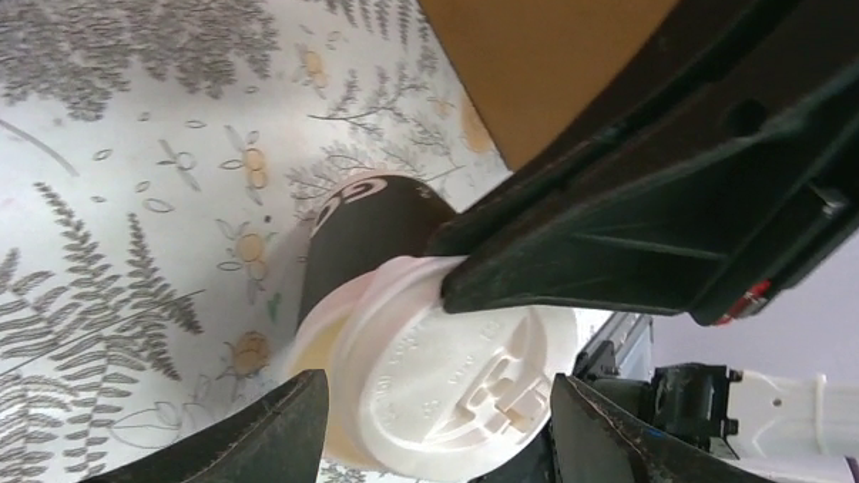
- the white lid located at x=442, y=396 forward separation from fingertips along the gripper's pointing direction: 10 mm
